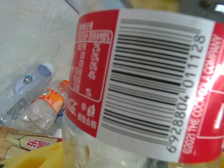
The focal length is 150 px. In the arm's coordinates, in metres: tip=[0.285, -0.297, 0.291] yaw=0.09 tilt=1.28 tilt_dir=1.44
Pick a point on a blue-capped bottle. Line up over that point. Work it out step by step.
Blue-capped bottle: pixel (30, 78)
Where the gripper would land: (120, 148)
Gap right in the picture ~ -0.090 m
Gap up in the picture ~ 0.237 m
Picture right, in the arm's axes = (cos(yaw), sin(yaw)) = (cos(0.09), sin(0.09)) = (0.996, 0.090)
Picture up, in the arm's axes = (-sin(yaw), cos(yaw)) = (-0.090, 0.996)
Move = gap right * picture right + gap up * picture up = -0.090 * (0.996, 0.090) + 0.237 * (-0.090, 0.996) = (-0.111, 0.228) m
Goal = tip + move = (0.285, -0.297) + (-0.111, 0.228) = (0.174, -0.069) m
Length of the move = sqrt((-0.111)**2 + 0.228**2) = 0.254 m
Lined up already (within 0.02 m)? 0.254 >= 0.02, so no
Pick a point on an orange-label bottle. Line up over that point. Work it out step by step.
Orange-label bottle: pixel (47, 104)
Where the gripper would land: (120, 148)
Gap right in the picture ~ -0.034 m
Gap up in the picture ~ 0.153 m
Picture right, in the arm's axes = (cos(yaw), sin(yaw)) = (cos(0.09), sin(0.09)) = (0.996, 0.090)
Picture up, in the arm's axes = (-sin(yaw), cos(yaw)) = (-0.090, 0.996)
Move = gap right * picture right + gap up * picture up = -0.034 * (0.996, 0.090) + 0.153 * (-0.090, 0.996) = (-0.048, 0.149) m
Goal = tip + move = (0.285, -0.297) + (-0.048, 0.149) = (0.237, -0.148) m
Length of the move = sqrt((-0.048)**2 + 0.149**2) = 0.157 m
Lined up already (within 0.02 m)? 0.157 >= 0.02, so no
